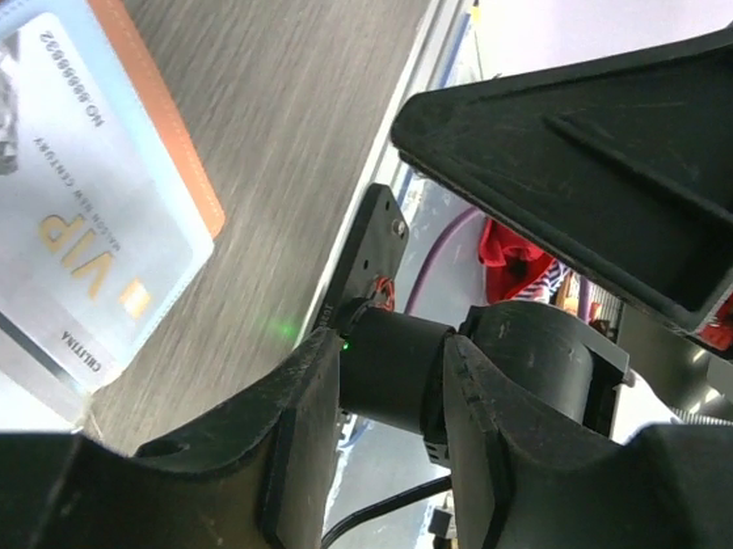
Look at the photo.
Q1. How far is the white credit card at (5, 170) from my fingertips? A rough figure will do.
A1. 10 cm

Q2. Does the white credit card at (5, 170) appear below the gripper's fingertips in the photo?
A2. no

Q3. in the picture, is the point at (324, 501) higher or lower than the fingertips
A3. lower

